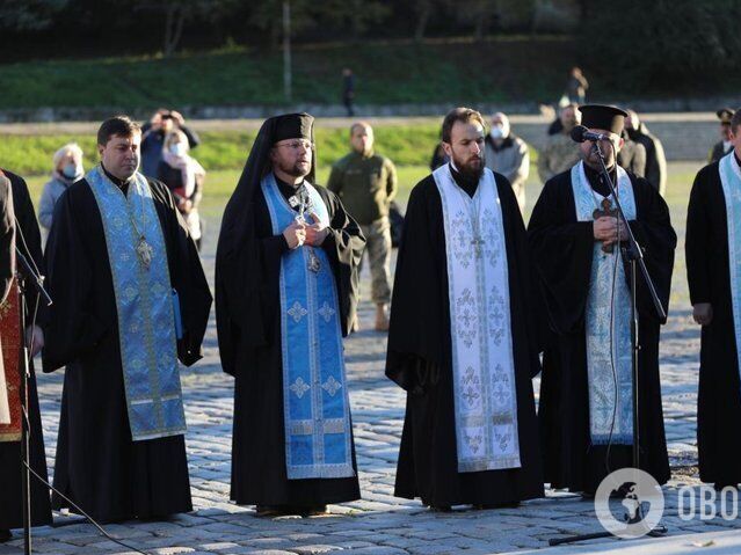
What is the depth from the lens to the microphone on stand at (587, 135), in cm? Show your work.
Edges: (577, 125), (607, 138)
Actual size parallel to the image plane ~ 15.8 cm
Size in the image = sqrt((607 - 577)**2 + (138 - 125)**2) = 33 px
Focal length ~ 1680 px
Distance = focal length * actual size / size in the image = 1680 * 15.8 / 33 = 804.4 cm
